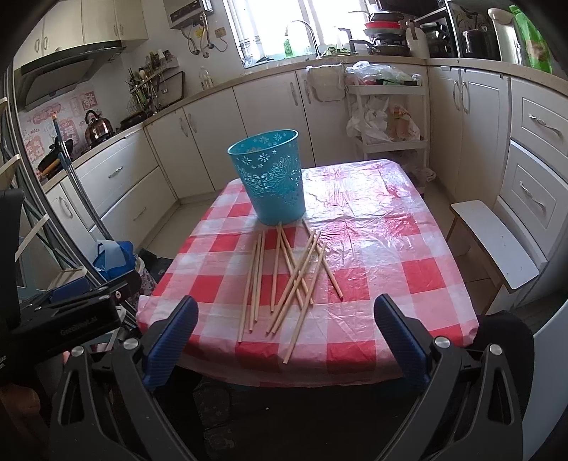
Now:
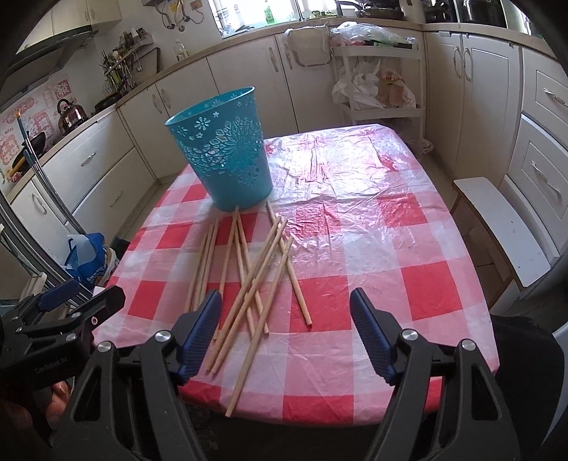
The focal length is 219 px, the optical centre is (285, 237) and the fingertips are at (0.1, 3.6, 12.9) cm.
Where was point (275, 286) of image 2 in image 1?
[315, 275]
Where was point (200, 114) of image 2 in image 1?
[263, 150]
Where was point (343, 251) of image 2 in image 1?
[361, 252]
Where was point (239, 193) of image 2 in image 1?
[282, 212]
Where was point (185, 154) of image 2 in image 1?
[244, 178]
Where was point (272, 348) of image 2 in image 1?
[316, 313]
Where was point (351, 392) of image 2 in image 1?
[373, 338]
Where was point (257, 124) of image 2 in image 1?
[299, 160]
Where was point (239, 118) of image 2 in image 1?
[289, 156]
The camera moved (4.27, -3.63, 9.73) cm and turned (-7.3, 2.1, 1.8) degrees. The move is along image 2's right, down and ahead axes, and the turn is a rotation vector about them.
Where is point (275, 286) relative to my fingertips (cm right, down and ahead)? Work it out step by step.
Same point in image 1: (315, 275)
Lens distortion: small
With the camera's turn undone = (315, 275) rotated by (7.3, -2.1, -1.8) degrees = (307, 246)
Shift in y = 246 - 286 = -40 px
Pixels from centre = 246 - 237 = 9 px
Depth = (focal length · move down - pixels from centre · move ahead) / shift = (219 · (-3.63) - 9 · 9.73) / (-40) = (-794.97 - 87.57) / (-40) = -882.54 / (-40) = 22.1 cm
Right of the camera = (x - centre x) · depth / focal length = (275 - 285) · 22.1 / 219 = -1.0 cm
Down from the camera = (y - centre y) · depth / focal length = (286 - 237) · 22.1 / 219 = 4.9 cm
Offset = (right, down, depth) - fingertips = (-1.0, 4.9, 22.1) - (0.1, 3.6, 12.9) = (-1.1, 1.3, 9.2) cm
Between the fingers? no
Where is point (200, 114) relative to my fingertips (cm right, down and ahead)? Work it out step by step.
Same point in image 1: (263, 150)
Lens distortion: too large to triangulate
Estimated depth ≈ 19.7 cm
Right of the camera ≈ -9.3 cm
Down from the camera ≈ -13.4 cm
Offset = (right, down, depth) - fingertips = (-9.3, -13.4, 19.7) - (0.1, 3.6, 12.9) = (-9.4, -17.0, 6.8) cm
Between the fingers? no
